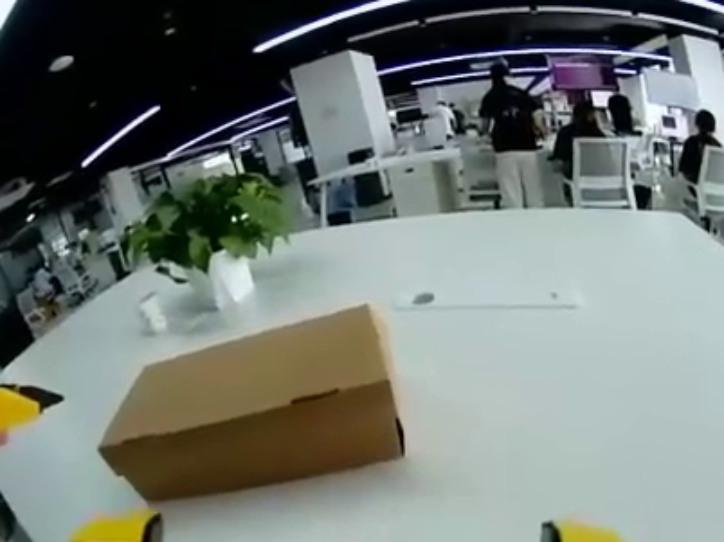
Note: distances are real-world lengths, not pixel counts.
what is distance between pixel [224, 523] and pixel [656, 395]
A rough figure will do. 0.5 metres
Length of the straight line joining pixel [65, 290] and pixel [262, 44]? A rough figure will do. 4.2 metres
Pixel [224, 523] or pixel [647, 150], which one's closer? pixel [224, 523]
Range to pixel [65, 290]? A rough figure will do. 4.2 metres
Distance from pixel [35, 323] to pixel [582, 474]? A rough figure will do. 5.5 metres
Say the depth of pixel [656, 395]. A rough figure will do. 0.3 metres
